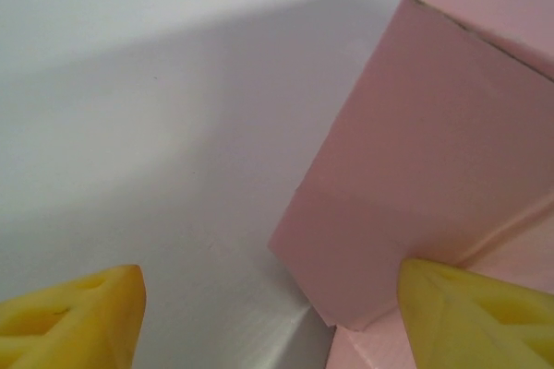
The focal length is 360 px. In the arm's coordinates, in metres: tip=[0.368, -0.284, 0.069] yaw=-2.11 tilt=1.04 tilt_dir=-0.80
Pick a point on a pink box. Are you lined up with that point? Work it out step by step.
Pink box: pixel (434, 163)
Where the gripper would land, going straight down: (210, 305)
Offset right in the image ≈ 0.021 m
Offset up in the image ≈ 0.019 m
Image right, in the arm's axes = (cos(yaw), sin(yaw)) = (cos(-2.11), sin(-2.11)) = (-0.513, -0.858)
Image up, in the arm's axes = (-sin(yaw), cos(yaw)) = (0.858, -0.513)
Move = offset right × image right + offset up × image up = 0.021 × (-0.513, -0.858) + 0.019 × (0.858, -0.513) = (0.006, -0.028) m
New position = tip + move = (0.368, -0.284) + (0.006, -0.028) = (0.374, -0.312) m
Distance to move = √(0.006² + (-0.028)²) = 0.029 m
Lined up (within 0.02 m)? 0.029 ≥ 0.02, so no
